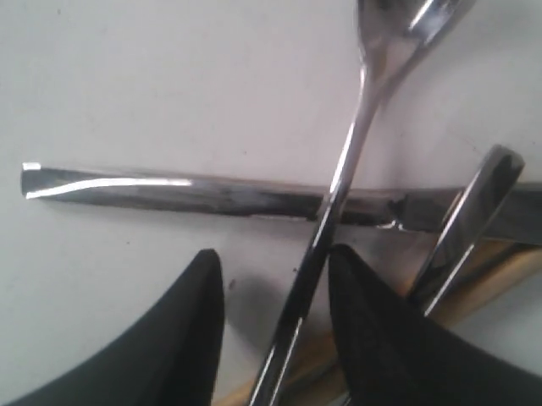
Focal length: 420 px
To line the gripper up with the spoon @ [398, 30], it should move 1 inch to the right and 3 inches up.
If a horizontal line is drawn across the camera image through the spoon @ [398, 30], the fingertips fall below it.
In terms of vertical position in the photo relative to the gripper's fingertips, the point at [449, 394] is further down.
